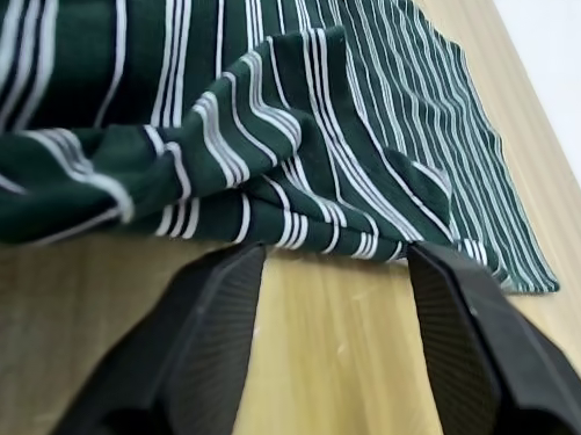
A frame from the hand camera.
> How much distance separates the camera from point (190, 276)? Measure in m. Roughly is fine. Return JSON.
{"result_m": 0.08}
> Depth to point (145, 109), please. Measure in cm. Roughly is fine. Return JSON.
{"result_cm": 12}
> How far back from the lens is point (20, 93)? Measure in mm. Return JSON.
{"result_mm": 97}
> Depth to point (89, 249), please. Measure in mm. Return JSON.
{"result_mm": 105}
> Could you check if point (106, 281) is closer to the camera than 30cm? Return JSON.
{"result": true}
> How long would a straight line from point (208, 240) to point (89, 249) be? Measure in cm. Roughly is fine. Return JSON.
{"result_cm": 3}
